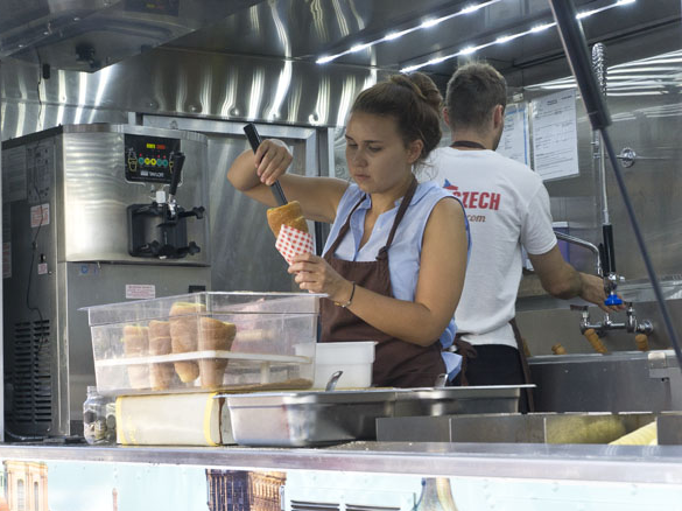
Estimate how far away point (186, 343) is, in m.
2.268
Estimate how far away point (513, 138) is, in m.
5.602
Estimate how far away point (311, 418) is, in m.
2.008
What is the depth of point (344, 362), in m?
2.285
